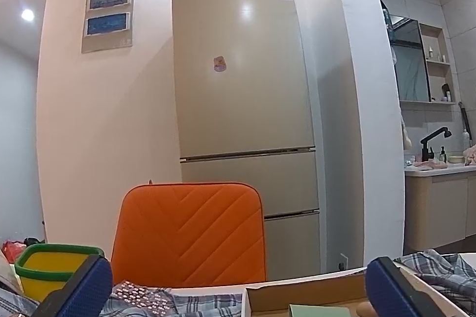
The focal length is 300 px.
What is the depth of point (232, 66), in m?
1.12
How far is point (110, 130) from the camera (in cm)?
157.6
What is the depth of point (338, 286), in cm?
39.6
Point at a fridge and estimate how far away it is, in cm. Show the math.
Pixel: (241, 85)
Opposite edges: (178, 129), (311, 118)
Size in pixels = √((311 − 178)² + (129 − 118)²) = 133 px
Real size ≈ 51.6 cm
Distance = focal length × real size / size in pixels = 300 × 51.6 / 133 = 116.4 cm
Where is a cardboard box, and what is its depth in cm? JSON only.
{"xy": [266, 304], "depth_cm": 39.4}
